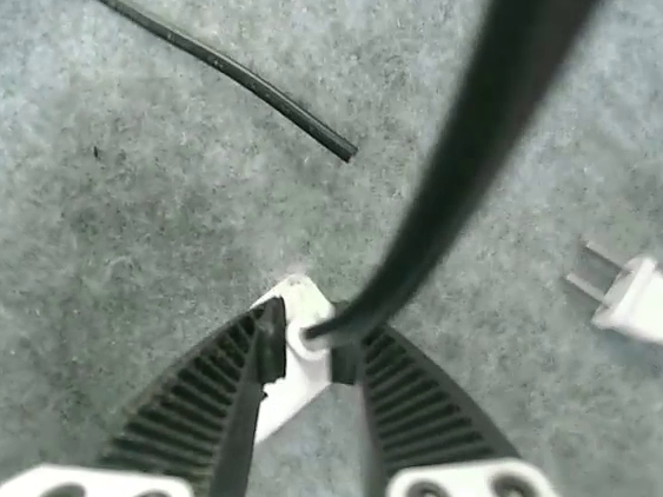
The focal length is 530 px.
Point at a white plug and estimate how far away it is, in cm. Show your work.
Location: (643, 305)
Edges: (628, 335), (655, 261)
Size in the image = √((655 - 628)² + (335 - 261)²) = 79 px
Actual size ≈ 2.3 cm
Depth = focal length × actual size / size in the image = 530 × 2.3 / 79 = 15.4 cm
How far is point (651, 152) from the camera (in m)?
0.162
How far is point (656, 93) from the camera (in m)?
0.163
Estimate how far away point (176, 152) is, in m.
0.154
